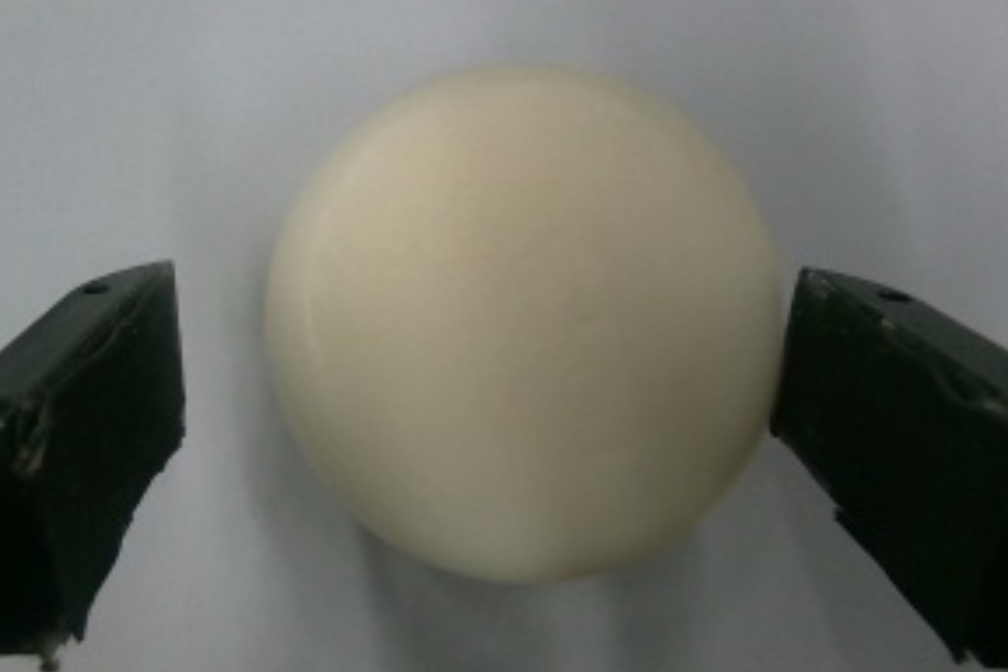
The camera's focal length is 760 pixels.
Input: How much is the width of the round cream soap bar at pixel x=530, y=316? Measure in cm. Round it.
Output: 6 centimetres
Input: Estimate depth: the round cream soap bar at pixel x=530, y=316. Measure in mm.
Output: 89 millimetres
